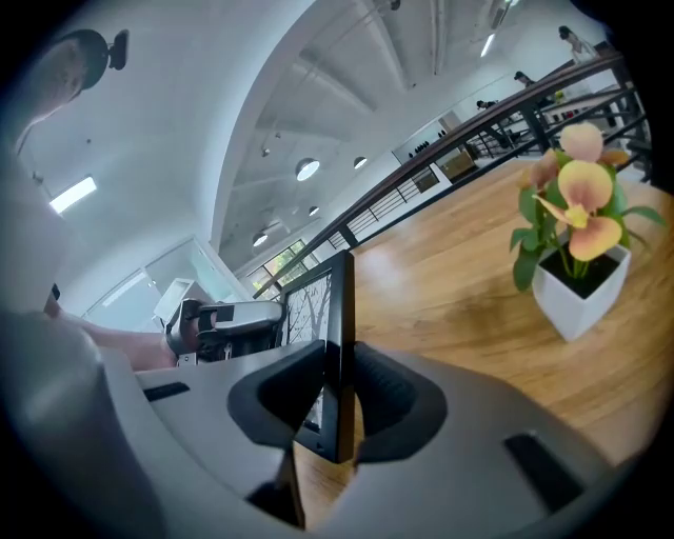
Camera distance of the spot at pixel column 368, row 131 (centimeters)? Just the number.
404
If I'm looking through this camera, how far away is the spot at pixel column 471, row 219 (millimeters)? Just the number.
311
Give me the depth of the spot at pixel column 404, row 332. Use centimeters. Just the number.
21
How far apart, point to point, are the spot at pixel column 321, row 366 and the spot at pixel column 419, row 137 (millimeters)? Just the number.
6544
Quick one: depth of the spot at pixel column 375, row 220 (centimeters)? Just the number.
582
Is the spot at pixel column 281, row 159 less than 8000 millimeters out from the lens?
Yes.
